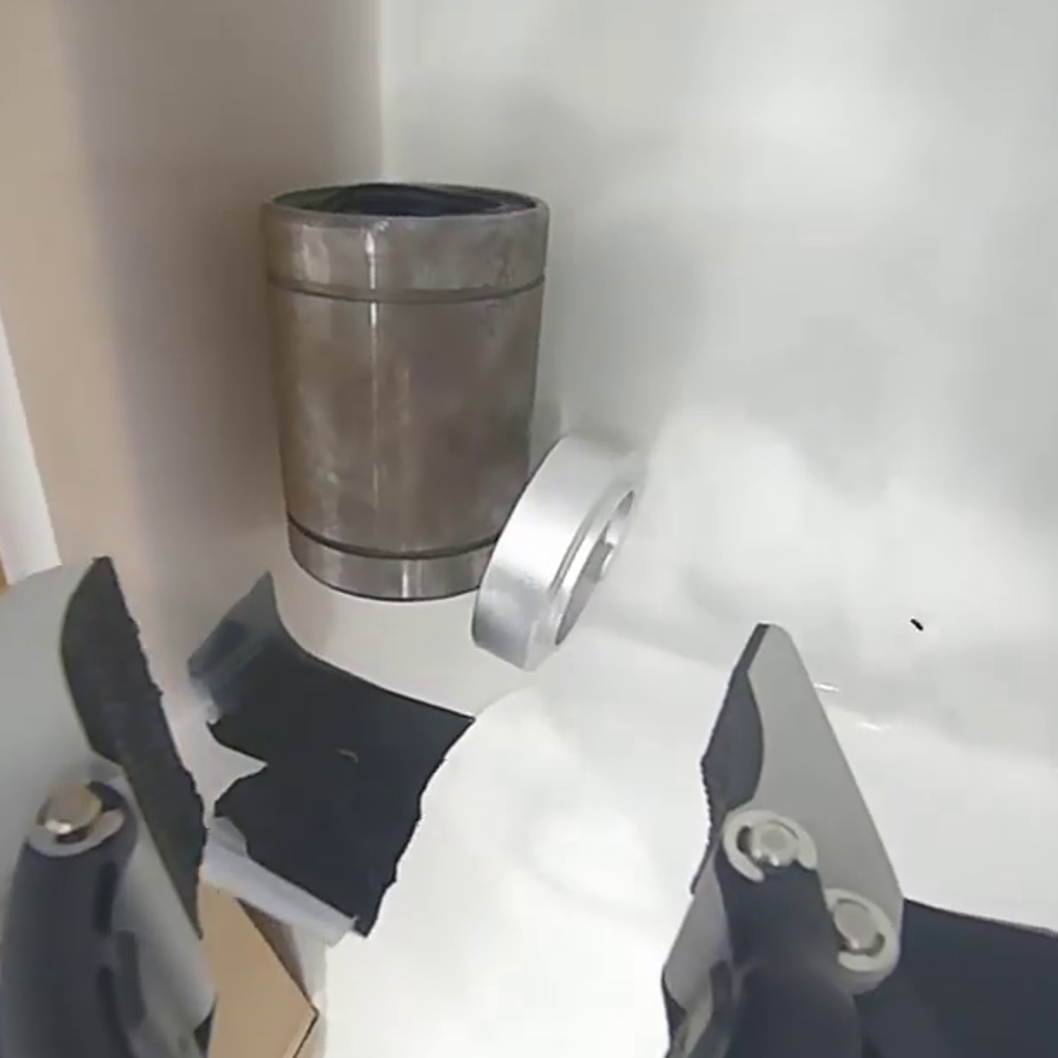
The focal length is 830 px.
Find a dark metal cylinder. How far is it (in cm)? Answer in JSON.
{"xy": [403, 294], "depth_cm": 13.2}
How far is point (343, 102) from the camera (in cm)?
16.1
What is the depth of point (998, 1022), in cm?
12.5
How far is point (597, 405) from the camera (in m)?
0.18
